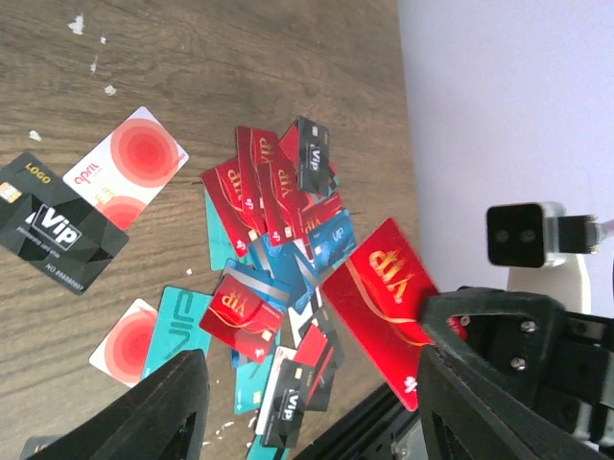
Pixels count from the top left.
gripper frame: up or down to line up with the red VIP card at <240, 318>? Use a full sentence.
In the gripper's own frame, pointing straight at the red VIP card at <240, 318> requires the gripper to move down.
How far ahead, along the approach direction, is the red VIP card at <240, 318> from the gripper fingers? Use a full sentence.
Along the tool axis, the red VIP card at <240, 318> sits beyond the tool tip by 0.216 m.
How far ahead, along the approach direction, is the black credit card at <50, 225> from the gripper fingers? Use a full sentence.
Along the tool axis, the black credit card at <50, 225> sits beyond the tool tip by 0.152 m.
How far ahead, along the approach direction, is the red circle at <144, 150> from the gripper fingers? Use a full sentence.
Along the tool axis, the red circle at <144, 150> sits beyond the tool tip by 0.221 m.
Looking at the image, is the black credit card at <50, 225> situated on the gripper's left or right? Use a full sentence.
The black credit card at <50, 225> is positioned to the gripper's left.
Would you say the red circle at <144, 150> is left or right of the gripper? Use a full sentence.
The red circle at <144, 150> is positioned to the gripper's left.
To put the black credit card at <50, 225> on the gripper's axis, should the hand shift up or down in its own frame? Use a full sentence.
For pointing at the black credit card at <50, 225>, the required vertical shift in the gripper's frame is down.
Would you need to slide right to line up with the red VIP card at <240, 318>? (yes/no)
No.
